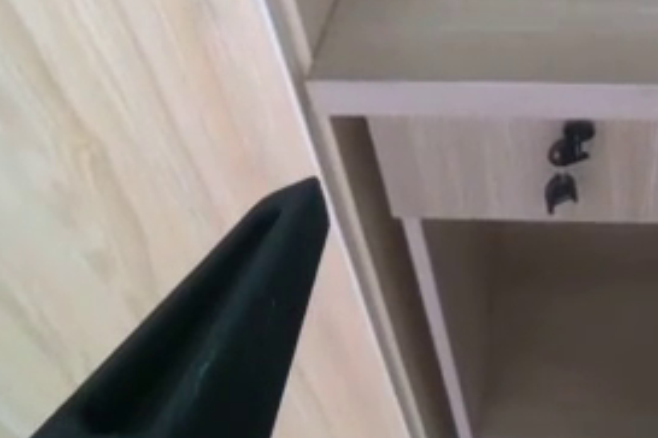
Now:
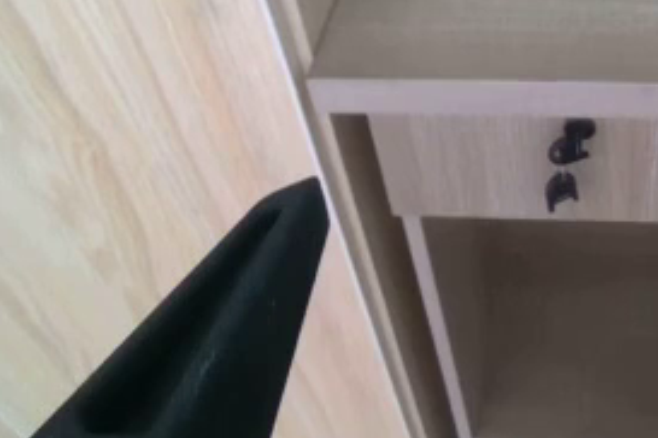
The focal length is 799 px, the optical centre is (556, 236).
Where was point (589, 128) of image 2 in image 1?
[588, 130]
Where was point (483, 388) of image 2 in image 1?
[484, 389]
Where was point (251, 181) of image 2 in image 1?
[251, 183]
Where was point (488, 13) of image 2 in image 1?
[487, 14]
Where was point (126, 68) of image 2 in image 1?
[125, 70]
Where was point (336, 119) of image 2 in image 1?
[335, 121]
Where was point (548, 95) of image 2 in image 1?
[547, 97]
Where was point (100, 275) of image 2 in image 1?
[99, 277]
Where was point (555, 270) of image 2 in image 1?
[556, 271]
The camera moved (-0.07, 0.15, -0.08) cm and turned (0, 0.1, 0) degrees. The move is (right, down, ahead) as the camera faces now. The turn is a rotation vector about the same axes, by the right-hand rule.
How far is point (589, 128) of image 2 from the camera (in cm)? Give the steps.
Match in image 1: (588, 130)
Lens distortion: small
Corrected for the turn = (588, 130) rotated by (0, -0.1, 0) degrees = (587, 130)
Disparity in x = 587 − 589 = -2 px, too small to triangulate
Depth by eye ≈ 54.7 cm
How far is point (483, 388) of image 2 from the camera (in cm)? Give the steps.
Match in image 1: (484, 389)
Lens distortion: small
Corrected for the turn = (484, 389) rotated by (0, -0.1, 0) degrees = (483, 389)
Disparity in y = 389 − 388 = 1 px, too small to triangulate
Depth by eye ≈ 100.9 cm
